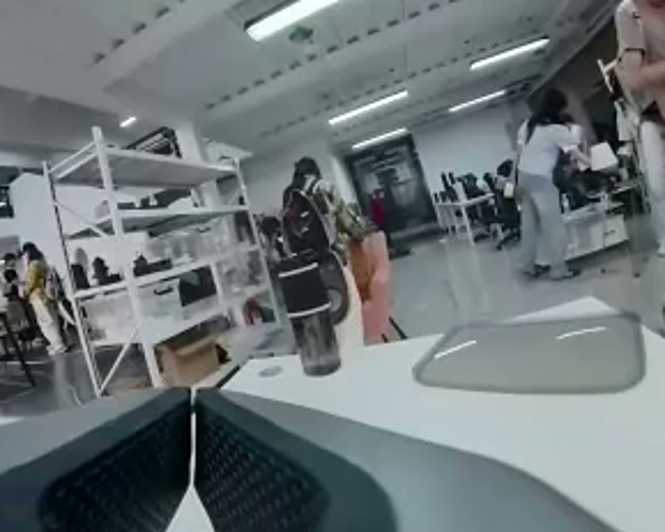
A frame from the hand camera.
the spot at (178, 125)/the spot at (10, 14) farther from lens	spot at (178, 125)
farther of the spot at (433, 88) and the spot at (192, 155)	spot at (433, 88)
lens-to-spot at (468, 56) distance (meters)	5.13
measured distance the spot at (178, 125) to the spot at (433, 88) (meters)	4.06
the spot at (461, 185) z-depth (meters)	5.61
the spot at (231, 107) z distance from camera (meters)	4.08
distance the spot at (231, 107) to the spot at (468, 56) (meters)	3.87
